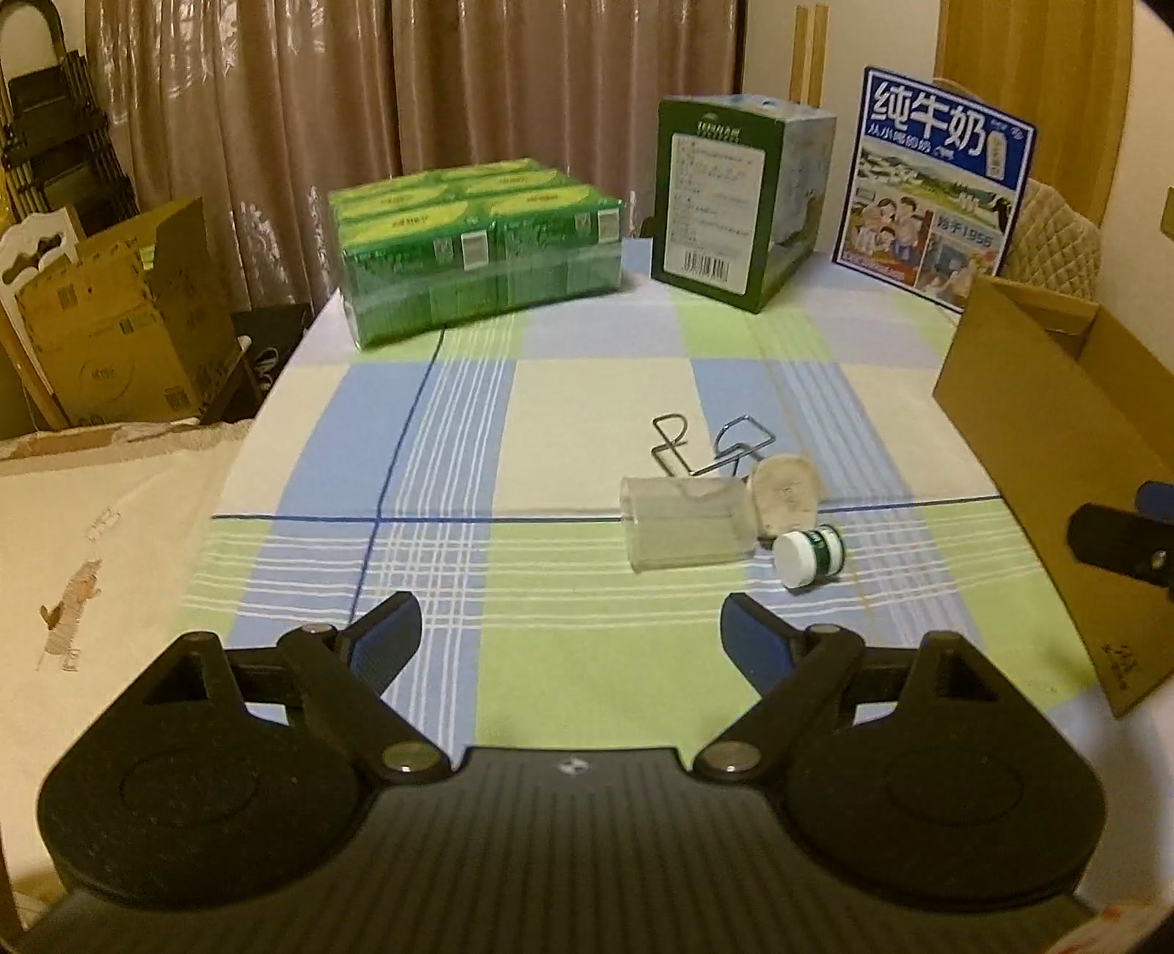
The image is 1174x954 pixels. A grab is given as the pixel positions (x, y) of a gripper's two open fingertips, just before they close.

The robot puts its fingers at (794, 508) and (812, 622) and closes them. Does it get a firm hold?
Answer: No

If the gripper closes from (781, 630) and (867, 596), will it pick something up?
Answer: No

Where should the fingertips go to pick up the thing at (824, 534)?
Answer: [[763, 581], [848, 557]]

